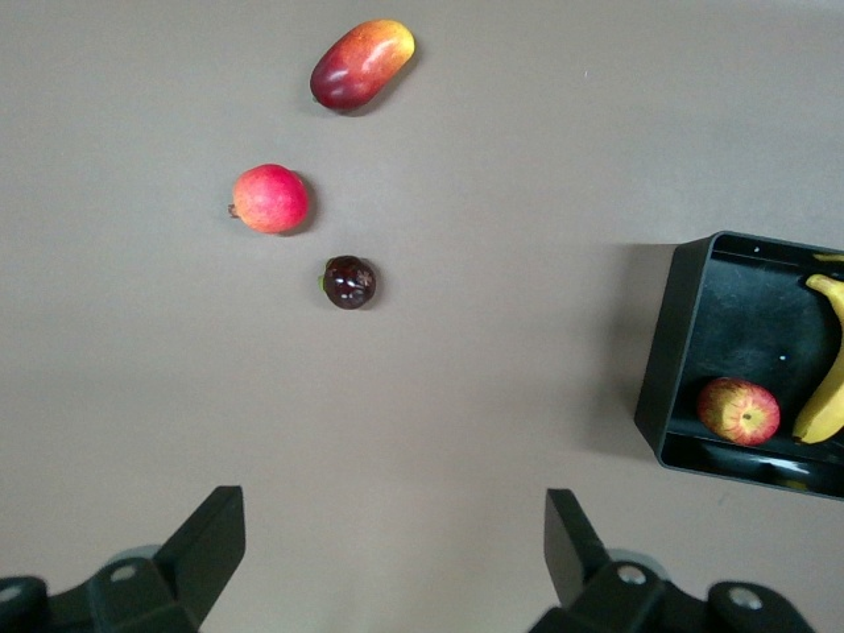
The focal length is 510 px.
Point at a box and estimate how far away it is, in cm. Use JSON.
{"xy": [670, 356], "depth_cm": 52.9}
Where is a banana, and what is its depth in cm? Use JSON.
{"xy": [824, 383], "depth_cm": 57.9}
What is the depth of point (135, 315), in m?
0.64
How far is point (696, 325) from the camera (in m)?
0.59
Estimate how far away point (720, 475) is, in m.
0.52
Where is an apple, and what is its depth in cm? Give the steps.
Pixel: (740, 410)
Edges: (726, 439), (751, 382)
Apparent size = √((751 - 726)² + (439 - 382)²) = 62 px
Real size ≈ 6.7 cm
Distance = focal length × real size / apparent size = 510 × 6.7 / 62 = 55.1 cm
